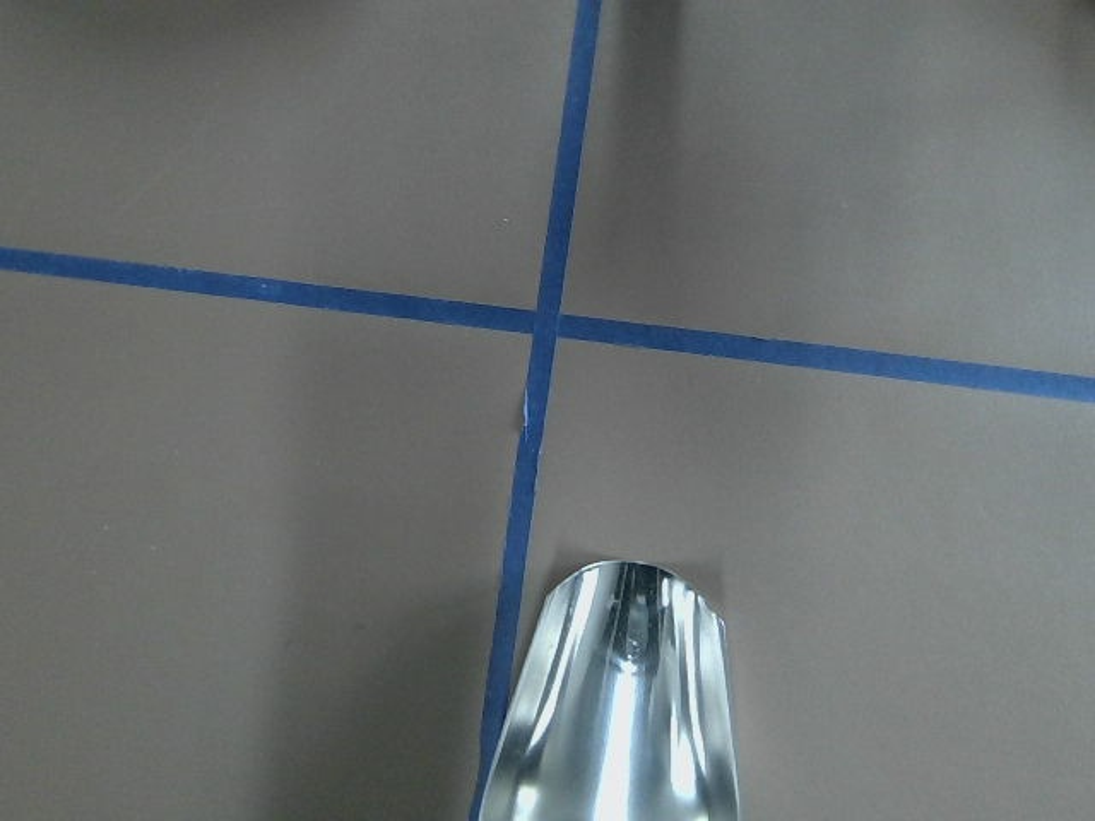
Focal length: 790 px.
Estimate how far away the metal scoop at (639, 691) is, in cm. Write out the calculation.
Actual span ≈ 8.5 cm
Edges: (514, 691), (728, 691)
Span in the image = 728 - 514 = 214 px
Distance = focal length × actual span / span in the image = 790 × 8.5 / 214 = 31.4 cm
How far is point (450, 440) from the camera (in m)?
0.34
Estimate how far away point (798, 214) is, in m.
0.32
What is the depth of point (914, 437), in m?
0.32
